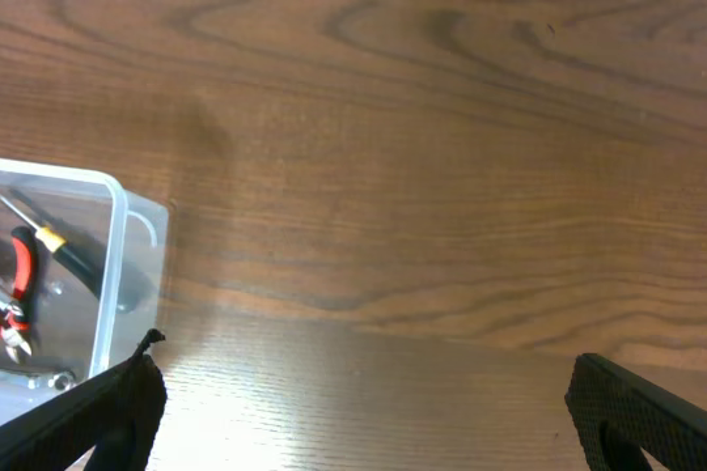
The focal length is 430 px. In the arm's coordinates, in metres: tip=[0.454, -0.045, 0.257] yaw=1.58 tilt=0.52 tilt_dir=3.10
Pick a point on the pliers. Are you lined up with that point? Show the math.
Pliers: pixel (7, 325)
Going straight down, the gripper lands at: (354, 303)
Offset right in the image ≈ -0.276 m
Offset up in the image ≈ -0.018 m
Image right, in the arm's axes = (cos(yaw), sin(yaw)) = (cos(1.58), sin(1.58)) = (-0.009, 1.000)
Image up, in the arm's axes = (-sin(yaw), cos(yaw)) = (-1.000, -0.009)
Move = offset right · image right + offset up · image up = -0.276 · (-0.009, 1.000) + (-0.018) · (-1.000, -0.009) = (0.020, -0.276) m
New position = tip + move = (0.454, -0.045) + (0.020, -0.276) = (0.474, -0.321) m
Length of the move = √(0.020² + (-0.276)²) = 0.277 m
Lined up (within 0.02 m)? 0.277 ≥ 0.02, so no
